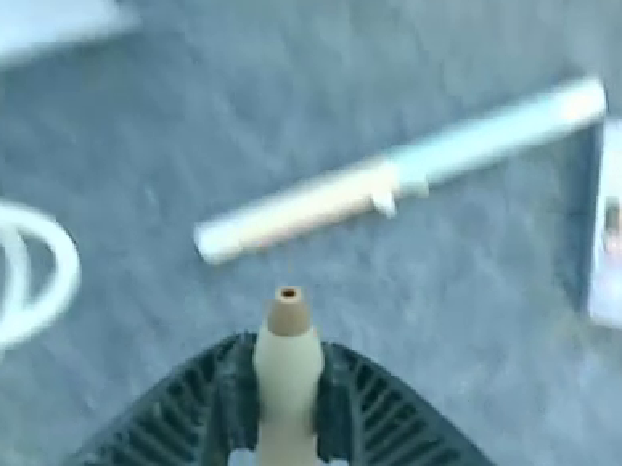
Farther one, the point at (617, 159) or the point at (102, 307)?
The point at (102, 307) sits farther back.
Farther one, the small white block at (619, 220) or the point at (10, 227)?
The point at (10, 227) sits farther back.
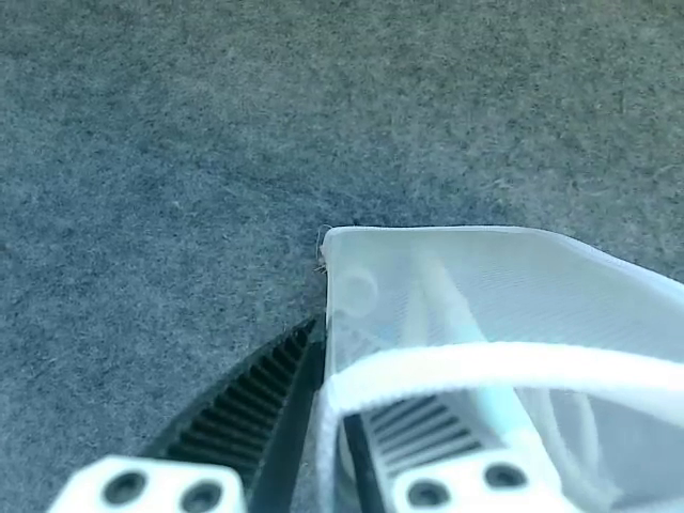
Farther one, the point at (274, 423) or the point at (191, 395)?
The point at (191, 395) sits farther back.
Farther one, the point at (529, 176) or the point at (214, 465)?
The point at (529, 176) sits farther back.
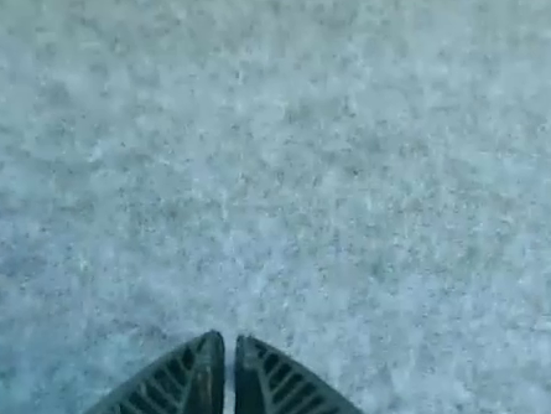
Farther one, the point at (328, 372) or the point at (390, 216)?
The point at (390, 216) sits farther back.
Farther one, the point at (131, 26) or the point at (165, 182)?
The point at (131, 26) sits farther back.
